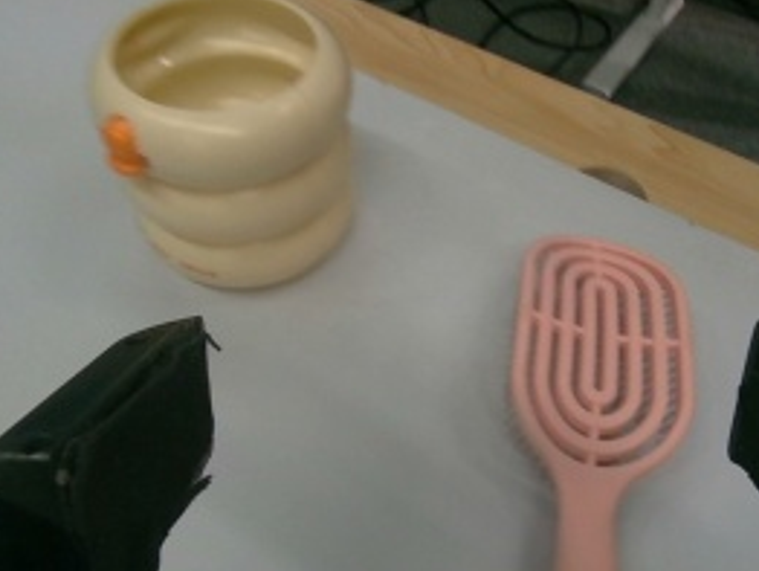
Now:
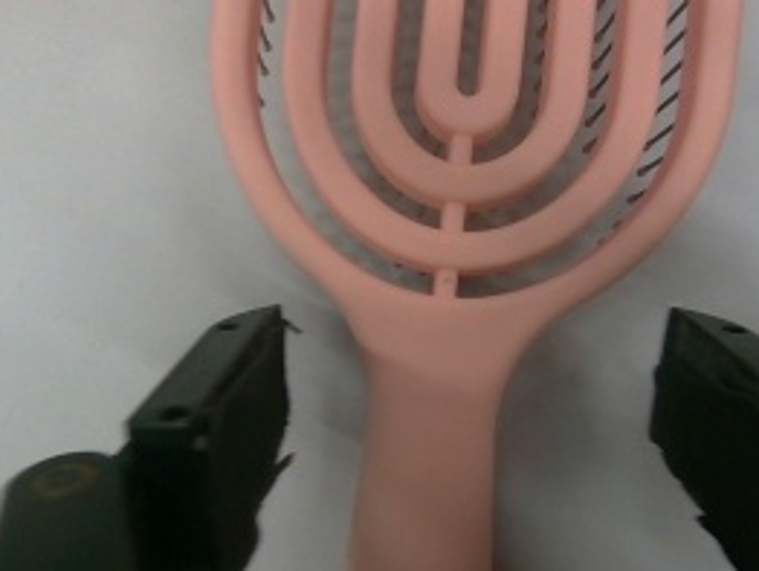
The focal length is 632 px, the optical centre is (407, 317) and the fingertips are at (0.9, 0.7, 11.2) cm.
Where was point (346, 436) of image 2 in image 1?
[535, 548]
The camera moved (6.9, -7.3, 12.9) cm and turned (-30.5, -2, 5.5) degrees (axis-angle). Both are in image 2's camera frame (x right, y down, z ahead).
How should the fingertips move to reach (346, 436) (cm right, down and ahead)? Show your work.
In image 1: (535, 548)
Lens distortion: small
With the camera's turn undone = (535, 548) rotated by (30.5, 2, -5.5) degrees = (558, 188)
Disparity in y = 188 - 436 = -248 px
Pixels from centre = 188 - 317 = -129 px
Depth = (focal length × move down - pixels from centre × move ahead) / disparity = (632 × (-7.3) - (-129) × 12.9) / (-248) = (-4613.6 - (-1664.1)) / (-248) = -2949.5 / (-248) = 11.9 cm
Right of the camera = (x - centre x) × depth / focal length = (346 - 407) × 11.9 / 632 = -1.1 cm
Down from the camera = (y - centre y) × depth / focal length = (436 - 317) × 11.9 / 632 = 2.2 cm
Offset = (right, down, depth) - fingertips = (-1.1, 2.2, 11.9) - (0.9, 0.7, 11.2) = (-2.0, 1.5, 0.7) cm
Would the fingertips close on that exact spot? maybe
